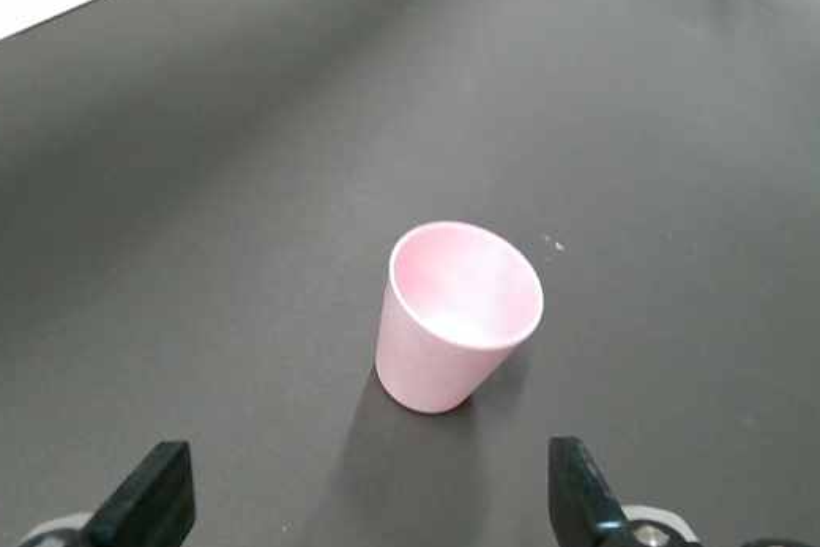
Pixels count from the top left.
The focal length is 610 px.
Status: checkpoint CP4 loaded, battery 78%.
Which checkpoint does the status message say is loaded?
The loaded checkpoint is CP4.
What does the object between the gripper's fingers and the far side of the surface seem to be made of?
Probably smooth, matte plastic
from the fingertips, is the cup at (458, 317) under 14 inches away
yes
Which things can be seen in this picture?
A pink cup, two black gripper fingers and a grey surface
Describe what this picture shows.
An empty pink cup stands upright on a plain dark grey surface, with two black gripper fingers at the bottom edge of the view.
